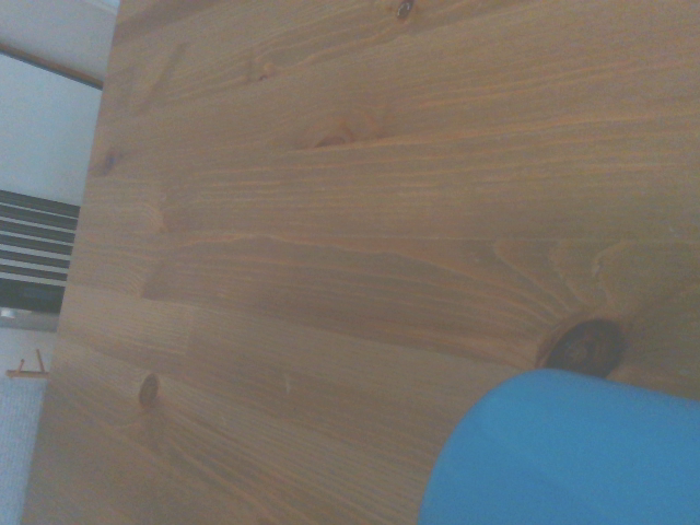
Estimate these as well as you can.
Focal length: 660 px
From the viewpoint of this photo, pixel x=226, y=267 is 390 millimeters away.
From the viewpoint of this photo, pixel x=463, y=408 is 247 millimeters away.
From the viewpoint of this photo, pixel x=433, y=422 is 257 millimeters away.
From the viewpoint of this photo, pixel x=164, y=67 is 506 millimeters away.
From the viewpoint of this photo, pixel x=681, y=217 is 201 millimeters away.
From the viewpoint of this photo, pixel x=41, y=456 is 557 millimeters away.
